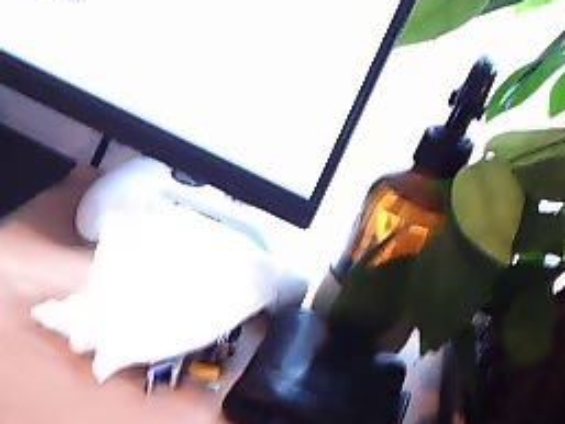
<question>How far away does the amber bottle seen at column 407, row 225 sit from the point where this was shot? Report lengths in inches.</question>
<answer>23.3 inches</answer>
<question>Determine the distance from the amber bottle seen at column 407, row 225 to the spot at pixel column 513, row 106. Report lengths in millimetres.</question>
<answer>110 millimetres</answer>
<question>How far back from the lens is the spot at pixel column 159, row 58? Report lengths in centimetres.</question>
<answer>51.9 centimetres</answer>
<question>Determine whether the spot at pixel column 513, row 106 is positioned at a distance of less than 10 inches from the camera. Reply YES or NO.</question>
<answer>NO</answer>
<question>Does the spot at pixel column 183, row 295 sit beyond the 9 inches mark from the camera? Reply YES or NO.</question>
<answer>YES</answer>
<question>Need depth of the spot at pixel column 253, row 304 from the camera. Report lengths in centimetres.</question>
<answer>57.5 centimetres</answer>
